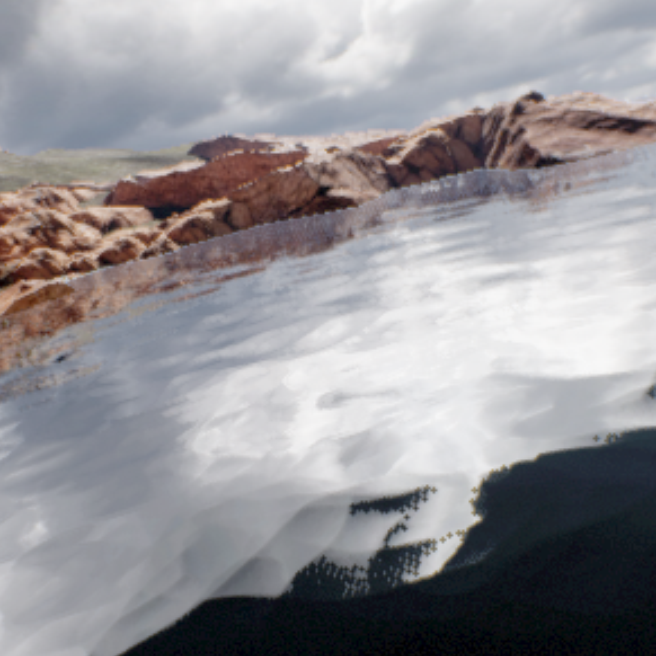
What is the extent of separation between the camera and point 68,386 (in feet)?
118

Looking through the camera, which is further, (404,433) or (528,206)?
(528,206)

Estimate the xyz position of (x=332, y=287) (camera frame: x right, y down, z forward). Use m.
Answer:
(0.16, -2.55, 47.87)

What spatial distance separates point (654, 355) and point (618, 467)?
8086mm

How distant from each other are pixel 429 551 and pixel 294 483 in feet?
18.0

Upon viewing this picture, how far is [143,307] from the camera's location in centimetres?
5651

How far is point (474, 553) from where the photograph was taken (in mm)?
14759

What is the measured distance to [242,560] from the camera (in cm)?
1618

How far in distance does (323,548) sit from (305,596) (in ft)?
5.87

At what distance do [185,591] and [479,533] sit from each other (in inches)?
256

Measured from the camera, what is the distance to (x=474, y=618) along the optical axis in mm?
12719

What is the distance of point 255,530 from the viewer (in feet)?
57.2

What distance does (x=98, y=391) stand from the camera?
33918 millimetres

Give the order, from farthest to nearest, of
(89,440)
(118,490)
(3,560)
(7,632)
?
(89,440), (118,490), (3,560), (7,632)

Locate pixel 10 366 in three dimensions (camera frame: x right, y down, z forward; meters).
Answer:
(-20.17, 2.48, 44.34)

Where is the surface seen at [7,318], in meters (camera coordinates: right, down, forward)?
(-30.86, -0.77, 67.64)

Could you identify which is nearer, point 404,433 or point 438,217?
point 404,433

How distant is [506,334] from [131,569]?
18.2 metres

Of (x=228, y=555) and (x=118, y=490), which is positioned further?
(x=118, y=490)

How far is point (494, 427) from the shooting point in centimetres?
2082

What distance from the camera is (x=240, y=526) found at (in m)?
17.8

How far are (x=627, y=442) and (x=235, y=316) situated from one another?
1183 inches

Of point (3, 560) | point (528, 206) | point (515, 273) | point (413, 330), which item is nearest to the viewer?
point (3, 560)
